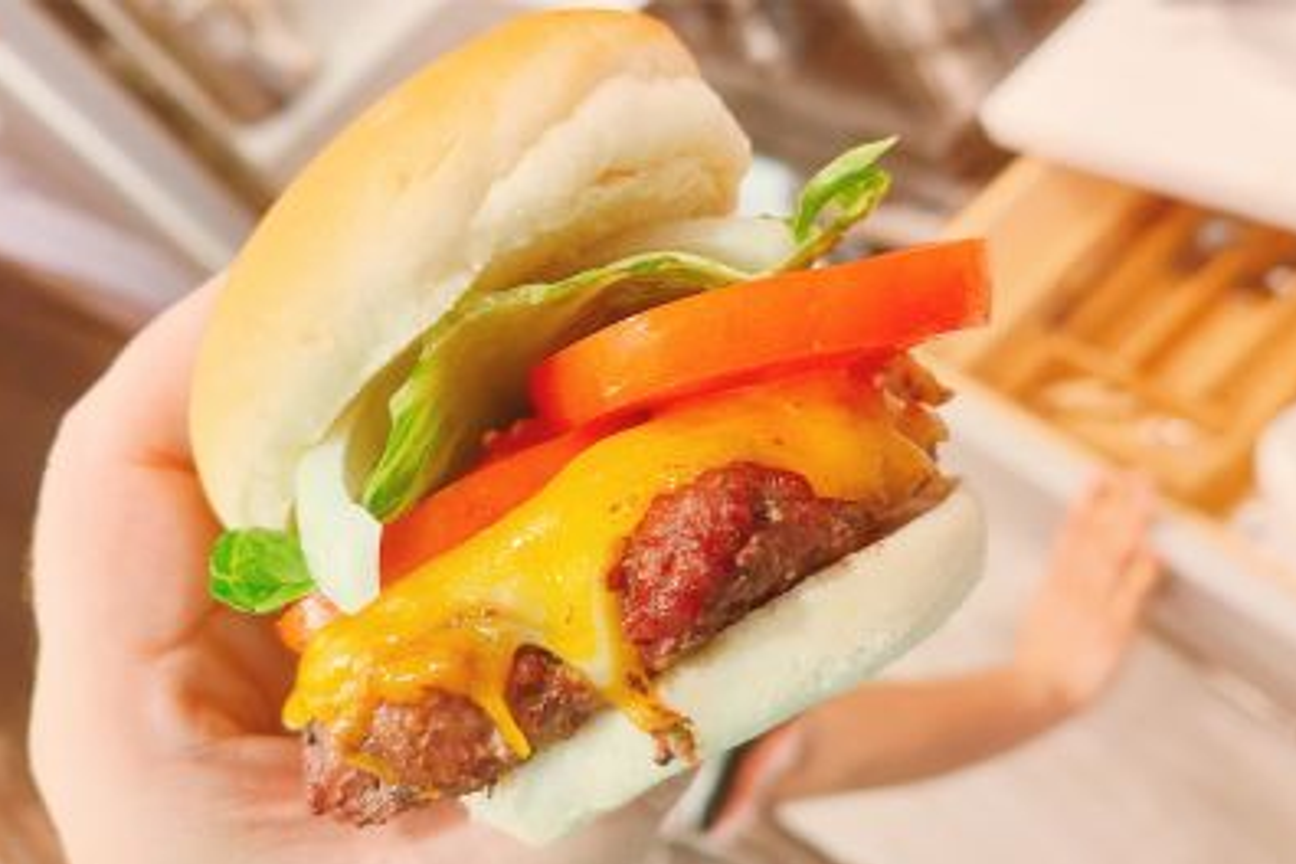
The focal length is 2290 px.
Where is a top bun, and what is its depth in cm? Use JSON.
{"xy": [446, 220], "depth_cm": 29.8}
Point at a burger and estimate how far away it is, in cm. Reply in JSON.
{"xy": [571, 433], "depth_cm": 31.5}
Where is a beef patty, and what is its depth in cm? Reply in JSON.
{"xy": [659, 613], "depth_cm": 29.5}
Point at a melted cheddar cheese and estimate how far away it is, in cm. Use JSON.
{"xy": [580, 551], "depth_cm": 29.9}
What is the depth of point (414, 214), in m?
0.297
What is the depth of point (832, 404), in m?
0.308
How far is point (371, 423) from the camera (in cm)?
32.3
